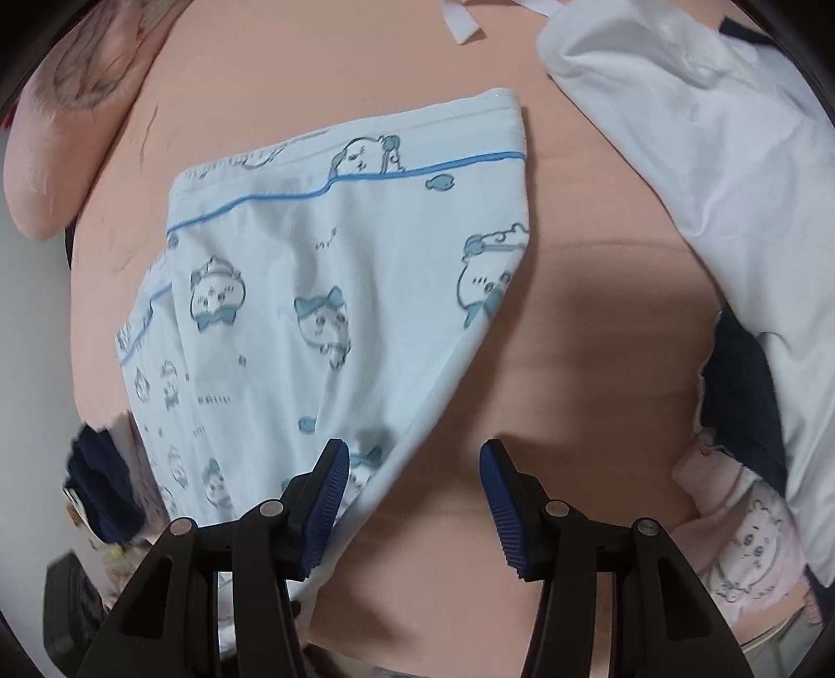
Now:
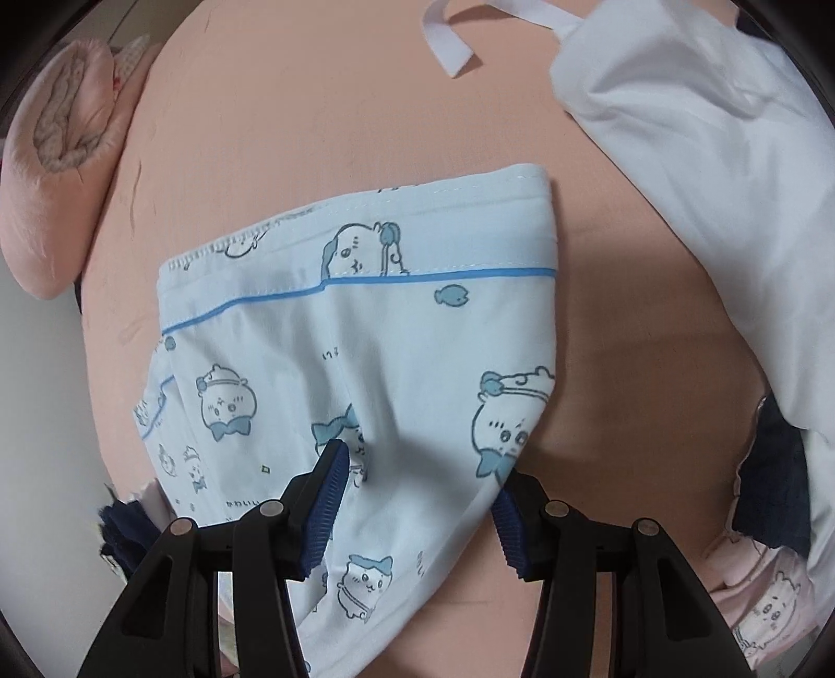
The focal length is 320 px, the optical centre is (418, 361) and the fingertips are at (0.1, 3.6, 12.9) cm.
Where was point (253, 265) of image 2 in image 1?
[266, 173]
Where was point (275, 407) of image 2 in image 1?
[263, 298]
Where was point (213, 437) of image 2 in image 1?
[197, 329]
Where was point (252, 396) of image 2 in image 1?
[243, 287]
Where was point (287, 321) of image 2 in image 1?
[289, 215]
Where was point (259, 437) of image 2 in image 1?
[242, 328]
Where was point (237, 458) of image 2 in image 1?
[217, 348]
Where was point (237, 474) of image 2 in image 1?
[214, 366]
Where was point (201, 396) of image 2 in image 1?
[193, 289]
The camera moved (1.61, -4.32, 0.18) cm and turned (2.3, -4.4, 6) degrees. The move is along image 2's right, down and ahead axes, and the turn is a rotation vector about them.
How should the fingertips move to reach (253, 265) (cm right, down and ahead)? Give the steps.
In image 1: (266, 173)
Lens distortion: too large to triangulate
Estimated depth ≈ 14.7 cm
Right of the camera ≈ -8.7 cm
Down from the camera ≈ -5.1 cm
Offset = (right, down, depth) - fingertips = (-8.7, -5.1, 14.7) - (0.1, 3.6, 12.9) = (-8.8, -8.7, 1.8) cm
Is that point where the fingertips would close? no
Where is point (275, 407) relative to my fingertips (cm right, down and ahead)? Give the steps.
In image 1: (263, 298)
Lens distortion: too large to triangulate
Estimated depth ≈ 14.4 cm
Right of the camera ≈ -6.9 cm
Down from the camera ≈ 2.2 cm
Offset = (right, down, depth) - fingertips = (-6.9, 2.2, 14.4) - (0.1, 3.6, 12.9) = (-7.0, -1.4, 1.5) cm
Is that point where the fingertips would close? no
